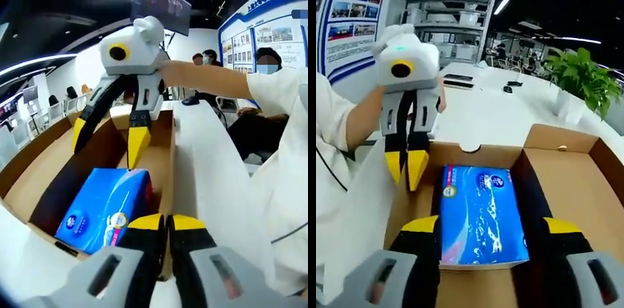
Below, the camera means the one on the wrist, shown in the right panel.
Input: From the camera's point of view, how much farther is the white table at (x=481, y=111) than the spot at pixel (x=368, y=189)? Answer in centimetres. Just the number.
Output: 28.2
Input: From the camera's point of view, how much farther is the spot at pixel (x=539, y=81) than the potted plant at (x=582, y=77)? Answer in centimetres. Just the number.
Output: 89.8
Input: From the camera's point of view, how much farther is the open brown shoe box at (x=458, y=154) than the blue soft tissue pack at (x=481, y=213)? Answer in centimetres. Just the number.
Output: 4.1
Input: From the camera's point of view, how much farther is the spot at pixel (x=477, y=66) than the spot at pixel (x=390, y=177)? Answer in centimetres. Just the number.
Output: 107.3
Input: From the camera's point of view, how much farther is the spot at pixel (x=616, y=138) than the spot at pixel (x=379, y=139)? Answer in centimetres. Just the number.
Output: 25.7
